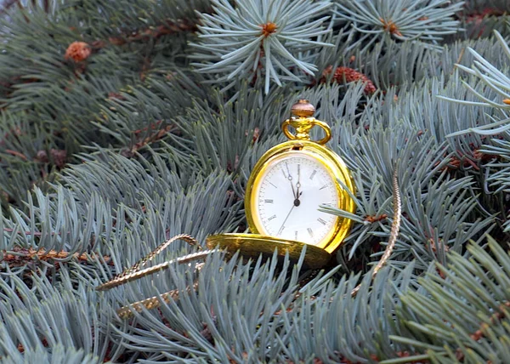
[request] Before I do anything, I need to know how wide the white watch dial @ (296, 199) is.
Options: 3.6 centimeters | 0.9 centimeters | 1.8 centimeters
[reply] 3.6 centimeters
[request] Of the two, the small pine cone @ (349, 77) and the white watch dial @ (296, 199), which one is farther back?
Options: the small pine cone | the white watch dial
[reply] the small pine cone
